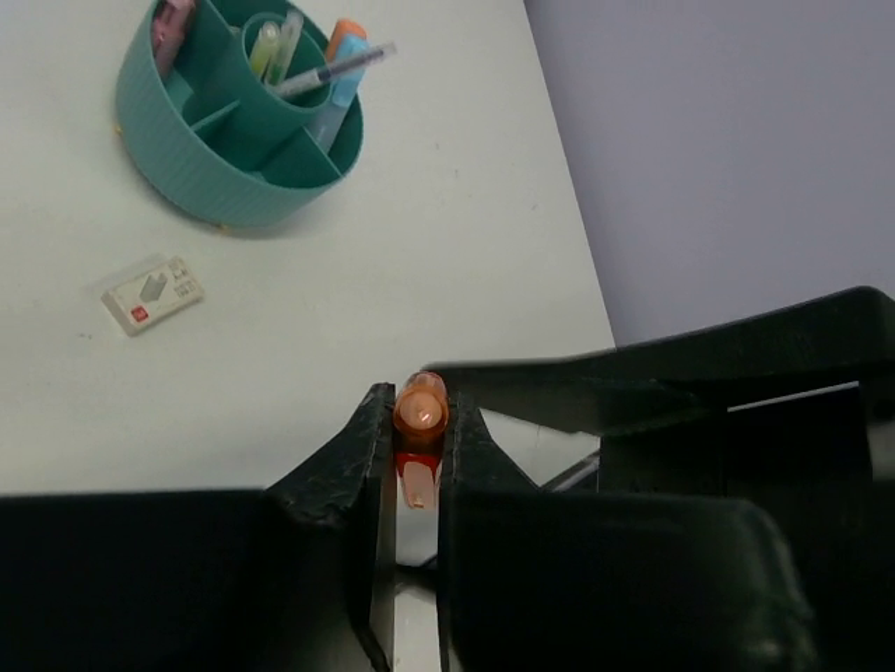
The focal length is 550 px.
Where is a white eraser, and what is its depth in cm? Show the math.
Position in the image: (141, 301)
Endpoints: (115, 316), (191, 275)
Span in pixels = √((191 − 115)² + (316 − 275)²) = 86 px
Physical span ≈ 5.4 cm
Depth = focal length × physical span ÷ span in pixels = 550 × 5.4 ÷ 86 = 34.5 cm
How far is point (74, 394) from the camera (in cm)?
32.1
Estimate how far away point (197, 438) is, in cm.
36.6
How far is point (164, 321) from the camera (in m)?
0.366
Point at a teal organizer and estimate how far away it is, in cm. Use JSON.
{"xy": [234, 140], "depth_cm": 36.0}
